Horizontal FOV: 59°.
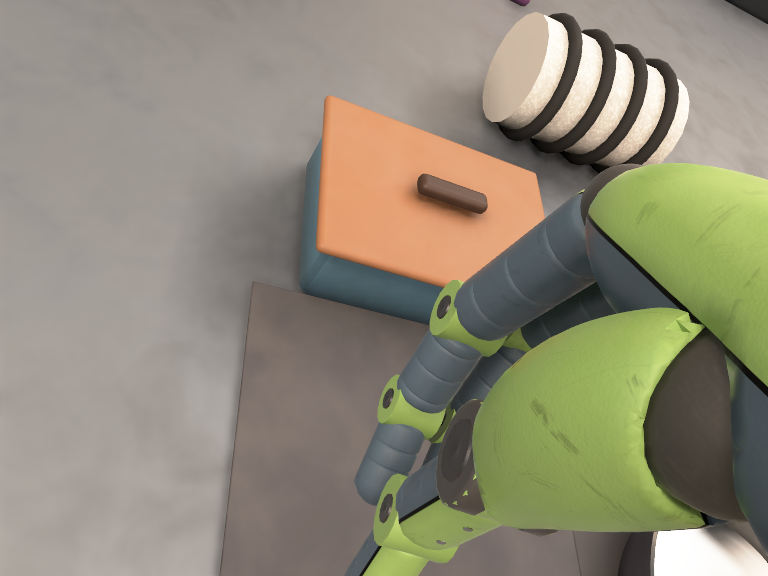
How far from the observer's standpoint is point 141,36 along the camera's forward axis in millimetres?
494

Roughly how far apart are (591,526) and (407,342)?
35.1cm

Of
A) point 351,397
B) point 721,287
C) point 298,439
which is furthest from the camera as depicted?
point 351,397

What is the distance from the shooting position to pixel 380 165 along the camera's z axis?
0.430m

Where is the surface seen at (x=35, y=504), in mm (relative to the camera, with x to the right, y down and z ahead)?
(-157, 97, 303)

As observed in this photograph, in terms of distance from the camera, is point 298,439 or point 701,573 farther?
point 701,573

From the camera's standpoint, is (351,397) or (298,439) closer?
(298,439)

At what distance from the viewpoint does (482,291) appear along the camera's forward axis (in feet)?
0.513

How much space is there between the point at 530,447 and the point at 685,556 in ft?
1.421

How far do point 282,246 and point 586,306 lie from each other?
0.315m

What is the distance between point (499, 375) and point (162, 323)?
0.815 ft

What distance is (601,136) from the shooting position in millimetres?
606

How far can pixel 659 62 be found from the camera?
62.5cm

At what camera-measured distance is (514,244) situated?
0.494ft

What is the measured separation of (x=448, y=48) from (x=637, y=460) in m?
0.662

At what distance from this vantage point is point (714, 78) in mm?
984

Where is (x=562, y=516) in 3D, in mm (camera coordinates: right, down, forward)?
(26, 33, 98)

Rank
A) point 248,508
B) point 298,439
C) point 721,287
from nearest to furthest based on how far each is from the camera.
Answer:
point 721,287
point 248,508
point 298,439

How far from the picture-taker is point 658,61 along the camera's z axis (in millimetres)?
626

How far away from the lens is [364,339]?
431mm

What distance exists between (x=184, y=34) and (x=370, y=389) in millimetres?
313

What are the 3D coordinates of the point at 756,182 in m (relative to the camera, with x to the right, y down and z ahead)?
(0.052, -0.015, 0.095)
